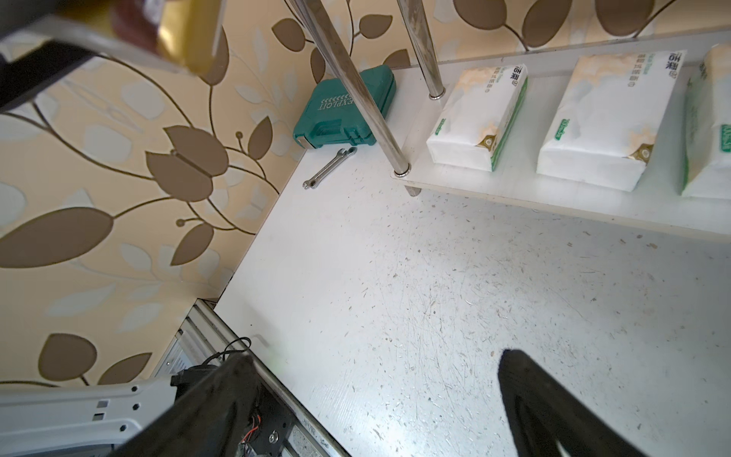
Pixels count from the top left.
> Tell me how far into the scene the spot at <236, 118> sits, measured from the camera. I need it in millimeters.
629 mm
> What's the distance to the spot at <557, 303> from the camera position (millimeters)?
311 mm
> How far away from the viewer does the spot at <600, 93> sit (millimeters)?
268 mm
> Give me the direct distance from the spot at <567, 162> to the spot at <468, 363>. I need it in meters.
0.250 m
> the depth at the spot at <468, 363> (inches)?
12.9 in
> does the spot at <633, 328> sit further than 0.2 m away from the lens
Yes
